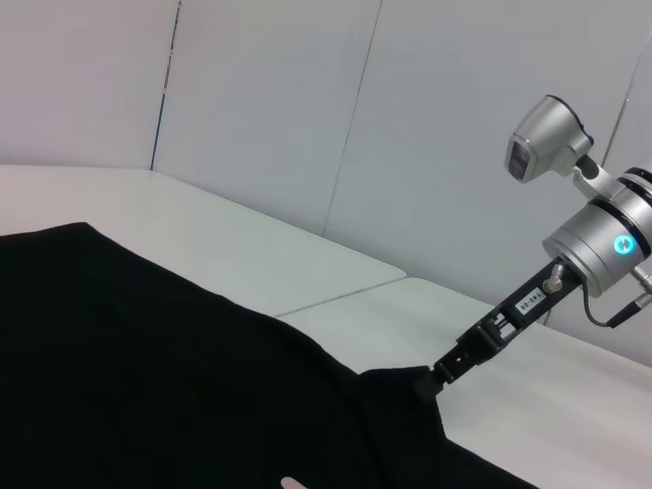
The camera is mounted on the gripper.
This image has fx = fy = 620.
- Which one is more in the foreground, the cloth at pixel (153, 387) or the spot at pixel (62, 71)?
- the cloth at pixel (153, 387)
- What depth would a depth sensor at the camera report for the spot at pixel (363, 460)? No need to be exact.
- 40 cm
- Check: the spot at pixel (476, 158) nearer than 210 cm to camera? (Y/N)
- Y
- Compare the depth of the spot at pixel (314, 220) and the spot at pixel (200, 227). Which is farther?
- the spot at pixel (314, 220)
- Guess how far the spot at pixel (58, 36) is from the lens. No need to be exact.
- 90 cm
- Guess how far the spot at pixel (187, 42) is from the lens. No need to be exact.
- 104 cm
